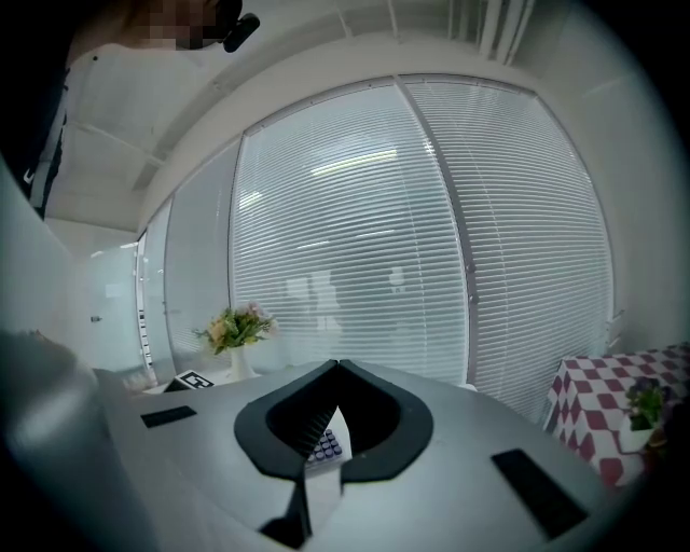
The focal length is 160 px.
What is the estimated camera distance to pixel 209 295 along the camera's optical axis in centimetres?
81.0

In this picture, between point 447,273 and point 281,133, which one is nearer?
point 447,273

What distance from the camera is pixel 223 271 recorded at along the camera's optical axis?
775mm

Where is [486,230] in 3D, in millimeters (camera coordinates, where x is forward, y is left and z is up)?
(452, -496, 173)

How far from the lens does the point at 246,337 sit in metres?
0.477

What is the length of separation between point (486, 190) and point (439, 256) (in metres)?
0.335

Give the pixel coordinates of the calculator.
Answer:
(323, 442)

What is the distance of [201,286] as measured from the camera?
84.0cm

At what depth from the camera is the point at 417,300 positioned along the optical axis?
1.687 feet

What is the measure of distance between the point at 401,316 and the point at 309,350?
1.252 ft

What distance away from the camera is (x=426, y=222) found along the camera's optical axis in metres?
0.511

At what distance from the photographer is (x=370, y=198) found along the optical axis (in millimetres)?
566

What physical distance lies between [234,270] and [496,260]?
114.4 cm

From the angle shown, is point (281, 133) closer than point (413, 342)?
No

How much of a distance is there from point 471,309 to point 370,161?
0.673m

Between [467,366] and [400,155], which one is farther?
[400,155]

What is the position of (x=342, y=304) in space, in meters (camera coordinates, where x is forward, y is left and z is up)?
(0.586, 0.011, -0.092)

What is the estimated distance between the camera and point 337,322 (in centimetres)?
58.8
